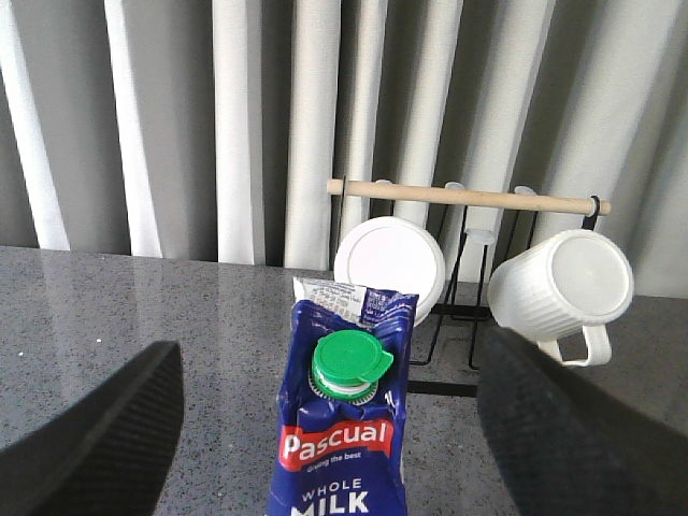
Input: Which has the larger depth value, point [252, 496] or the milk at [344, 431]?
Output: point [252, 496]
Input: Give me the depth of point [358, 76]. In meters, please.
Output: approx. 0.538 meters
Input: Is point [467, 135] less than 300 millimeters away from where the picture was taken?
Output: no
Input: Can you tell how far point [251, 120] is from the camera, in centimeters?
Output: approx. 58.0 centimeters
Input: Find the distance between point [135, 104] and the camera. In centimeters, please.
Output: approx. 56.6 centimeters
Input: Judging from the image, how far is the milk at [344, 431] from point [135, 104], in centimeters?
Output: approx. 46.2 centimeters
